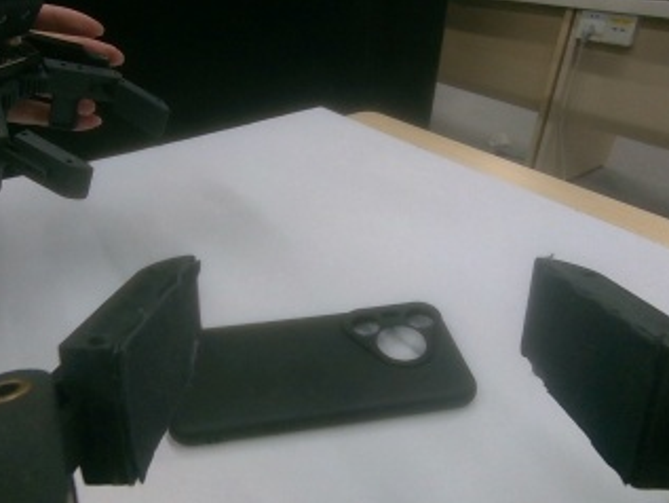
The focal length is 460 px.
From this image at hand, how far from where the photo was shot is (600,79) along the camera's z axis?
1.507 meters

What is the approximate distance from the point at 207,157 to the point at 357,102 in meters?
1.236

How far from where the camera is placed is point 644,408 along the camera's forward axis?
0.071m

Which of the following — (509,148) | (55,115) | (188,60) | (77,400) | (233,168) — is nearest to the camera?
(77,400)

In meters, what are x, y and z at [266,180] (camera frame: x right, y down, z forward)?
(-0.071, -0.074, 0.478)

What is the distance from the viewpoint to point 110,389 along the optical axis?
0.208ft

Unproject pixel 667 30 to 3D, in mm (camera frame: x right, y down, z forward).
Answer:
(948, -629, 1328)

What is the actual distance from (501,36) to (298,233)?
5.428 feet

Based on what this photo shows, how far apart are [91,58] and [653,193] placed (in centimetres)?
216.3

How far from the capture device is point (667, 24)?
4.337ft

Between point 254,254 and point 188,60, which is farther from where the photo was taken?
point 188,60

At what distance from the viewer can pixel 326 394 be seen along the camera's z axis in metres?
0.246

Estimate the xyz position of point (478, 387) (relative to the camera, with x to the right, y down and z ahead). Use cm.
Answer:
(8.0, 7.6, 26.0)

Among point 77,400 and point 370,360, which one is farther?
point 370,360

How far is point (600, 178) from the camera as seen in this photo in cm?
199.3

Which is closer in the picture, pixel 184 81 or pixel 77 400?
pixel 77 400

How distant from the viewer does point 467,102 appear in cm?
276.4

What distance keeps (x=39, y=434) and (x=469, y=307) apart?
0.965 feet

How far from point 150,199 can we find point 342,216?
188mm

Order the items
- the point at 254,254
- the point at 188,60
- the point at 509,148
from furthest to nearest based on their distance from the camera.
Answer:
the point at 509,148, the point at 188,60, the point at 254,254

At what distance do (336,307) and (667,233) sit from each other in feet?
1.104

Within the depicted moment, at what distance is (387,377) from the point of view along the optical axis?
0.835 ft

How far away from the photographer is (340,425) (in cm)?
23.8
